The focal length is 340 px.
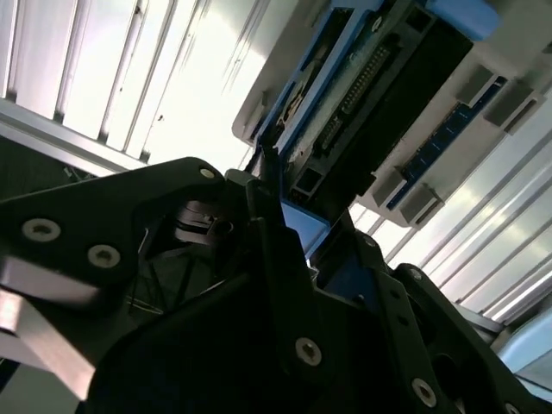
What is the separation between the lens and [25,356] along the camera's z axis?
2.61 inches

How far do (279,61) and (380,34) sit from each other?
186mm

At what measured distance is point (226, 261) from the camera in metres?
0.103

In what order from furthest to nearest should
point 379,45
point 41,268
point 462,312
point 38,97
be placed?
point 462,312, point 38,97, point 379,45, point 41,268

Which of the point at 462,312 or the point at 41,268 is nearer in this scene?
the point at 41,268

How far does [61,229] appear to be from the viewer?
0.066 m

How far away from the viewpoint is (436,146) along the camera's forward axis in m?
0.293

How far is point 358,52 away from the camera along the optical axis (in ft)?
0.379

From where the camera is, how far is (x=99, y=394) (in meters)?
0.051

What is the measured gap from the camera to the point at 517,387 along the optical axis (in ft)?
0.274

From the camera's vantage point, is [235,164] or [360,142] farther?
[235,164]

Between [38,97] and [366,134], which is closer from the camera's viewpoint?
[366,134]

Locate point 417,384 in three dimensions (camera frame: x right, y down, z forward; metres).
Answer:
(0.028, 0.036, 0.067)

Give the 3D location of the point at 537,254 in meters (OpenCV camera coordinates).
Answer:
(0.295, 0.054, 0.379)

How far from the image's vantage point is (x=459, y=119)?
0.281 metres

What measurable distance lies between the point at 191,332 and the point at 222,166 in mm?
271

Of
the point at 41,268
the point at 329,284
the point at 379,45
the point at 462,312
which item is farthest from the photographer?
the point at 462,312

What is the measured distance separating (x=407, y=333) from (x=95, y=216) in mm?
76

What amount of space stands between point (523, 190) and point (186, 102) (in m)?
0.336

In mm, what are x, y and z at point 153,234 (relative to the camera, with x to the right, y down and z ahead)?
(-35, 8, 100)

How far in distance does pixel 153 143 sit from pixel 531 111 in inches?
12.60

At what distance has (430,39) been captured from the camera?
98mm
